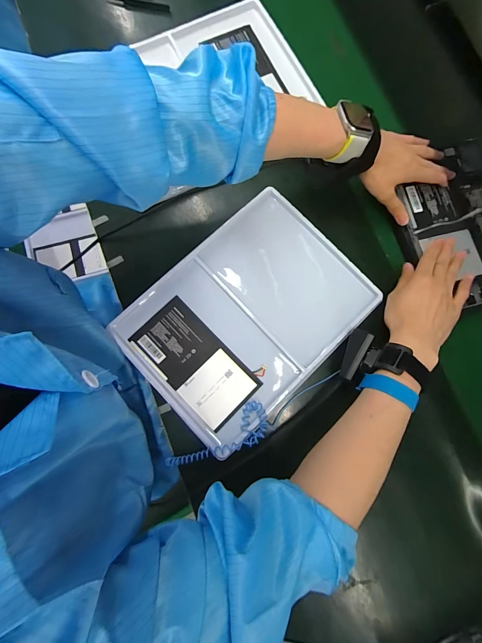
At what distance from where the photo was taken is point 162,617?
0.626 ft

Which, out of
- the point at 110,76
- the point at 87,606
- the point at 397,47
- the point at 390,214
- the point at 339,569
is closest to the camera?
the point at 87,606

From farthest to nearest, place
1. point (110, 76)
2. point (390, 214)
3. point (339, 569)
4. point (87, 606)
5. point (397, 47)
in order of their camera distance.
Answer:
point (397, 47) → point (390, 214) → point (339, 569) → point (110, 76) → point (87, 606)

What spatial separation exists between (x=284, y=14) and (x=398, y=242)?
20.15 inches

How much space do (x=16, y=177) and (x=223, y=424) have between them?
0.328 meters

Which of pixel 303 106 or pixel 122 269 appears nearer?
pixel 303 106

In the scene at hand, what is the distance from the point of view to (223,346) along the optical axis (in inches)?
15.65

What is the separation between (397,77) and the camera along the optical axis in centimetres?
52.9

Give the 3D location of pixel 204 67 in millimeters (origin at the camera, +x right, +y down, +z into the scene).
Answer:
(-30, -213, 232)

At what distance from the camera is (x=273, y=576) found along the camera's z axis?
0.686 feet

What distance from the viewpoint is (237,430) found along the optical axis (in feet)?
1.246

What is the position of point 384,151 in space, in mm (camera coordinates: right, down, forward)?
(178, -211, 335)

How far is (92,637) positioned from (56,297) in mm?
247

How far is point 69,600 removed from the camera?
17.1cm

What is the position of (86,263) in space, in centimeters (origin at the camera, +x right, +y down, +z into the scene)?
(-34.3, -13.1, 64.1)

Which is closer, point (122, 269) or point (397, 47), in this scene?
point (122, 269)

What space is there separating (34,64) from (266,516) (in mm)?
364

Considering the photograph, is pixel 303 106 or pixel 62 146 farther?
pixel 303 106

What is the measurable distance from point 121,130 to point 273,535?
1.081 ft

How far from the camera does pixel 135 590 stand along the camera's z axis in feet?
0.648

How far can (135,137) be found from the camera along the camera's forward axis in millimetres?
213

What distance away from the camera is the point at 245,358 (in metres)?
0.398

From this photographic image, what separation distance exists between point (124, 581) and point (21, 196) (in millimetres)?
273
